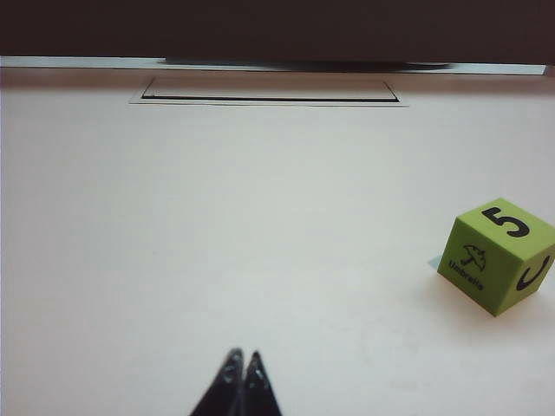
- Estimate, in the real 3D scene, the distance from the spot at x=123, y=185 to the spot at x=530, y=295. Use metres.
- Roughly 0.361 m in a straight line.
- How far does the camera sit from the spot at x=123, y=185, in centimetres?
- I'd estimate 38.9 cm.
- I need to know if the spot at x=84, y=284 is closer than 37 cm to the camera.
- Yes
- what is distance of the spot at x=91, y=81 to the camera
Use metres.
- It's 0.634 m away.
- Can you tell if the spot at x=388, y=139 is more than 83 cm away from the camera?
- No
